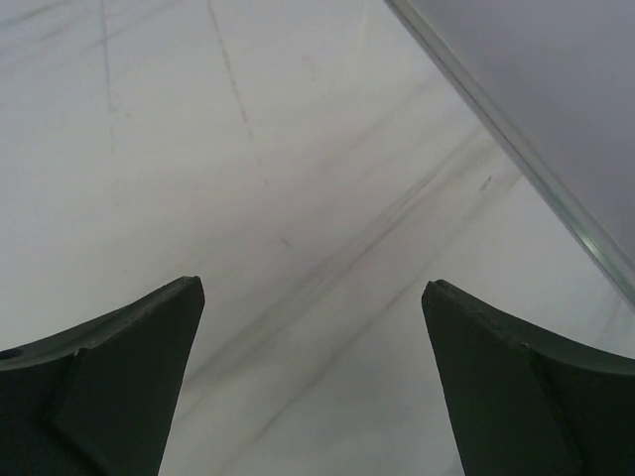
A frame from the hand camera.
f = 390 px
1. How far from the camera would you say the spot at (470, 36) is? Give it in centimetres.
~31.2 centimetres
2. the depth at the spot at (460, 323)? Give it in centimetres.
~11.1 centimetres
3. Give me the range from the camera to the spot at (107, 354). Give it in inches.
~3.5 inches
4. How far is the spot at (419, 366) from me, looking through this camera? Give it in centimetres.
~21.3 centimetres
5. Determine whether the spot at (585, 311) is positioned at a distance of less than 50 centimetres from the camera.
Yes
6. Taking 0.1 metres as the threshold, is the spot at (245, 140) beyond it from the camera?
Yes
